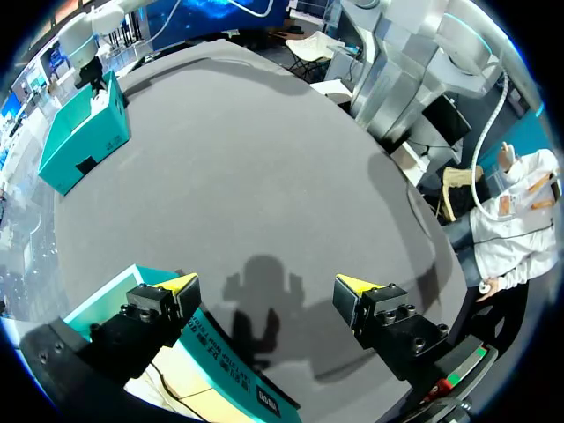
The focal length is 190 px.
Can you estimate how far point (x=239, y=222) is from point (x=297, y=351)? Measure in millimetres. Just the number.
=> 265
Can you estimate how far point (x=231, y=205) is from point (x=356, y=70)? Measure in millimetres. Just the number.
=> 1231
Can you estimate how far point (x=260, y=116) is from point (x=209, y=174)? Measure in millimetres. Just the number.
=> 214
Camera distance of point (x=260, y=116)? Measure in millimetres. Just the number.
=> 449
